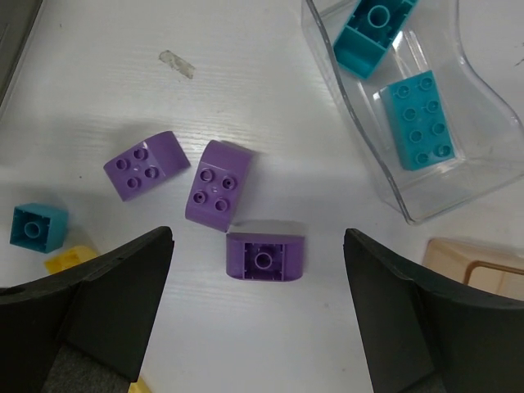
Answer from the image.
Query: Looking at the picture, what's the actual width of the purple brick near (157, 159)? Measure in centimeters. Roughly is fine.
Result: 3 cm
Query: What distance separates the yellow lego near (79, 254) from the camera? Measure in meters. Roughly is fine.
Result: 0.25 m
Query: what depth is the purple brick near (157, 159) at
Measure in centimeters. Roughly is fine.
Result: 24 cm
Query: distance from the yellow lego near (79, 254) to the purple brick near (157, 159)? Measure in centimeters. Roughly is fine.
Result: 10 cm
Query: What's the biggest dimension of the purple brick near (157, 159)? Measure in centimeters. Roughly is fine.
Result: 6 cm
